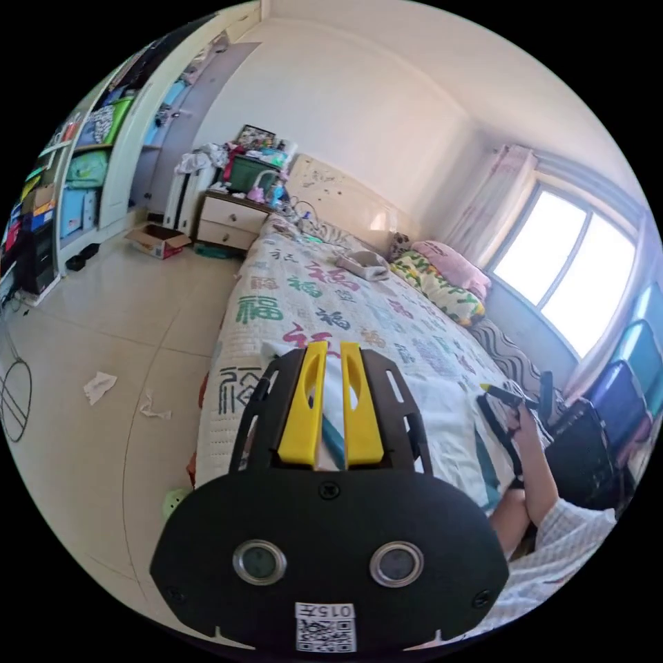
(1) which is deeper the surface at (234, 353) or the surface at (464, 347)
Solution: surface at (464, 347)
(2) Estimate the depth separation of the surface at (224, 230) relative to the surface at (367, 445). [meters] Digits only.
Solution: 1.300
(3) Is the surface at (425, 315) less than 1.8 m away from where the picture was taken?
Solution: Yep.
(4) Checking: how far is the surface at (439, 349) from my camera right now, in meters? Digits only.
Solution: 0.758
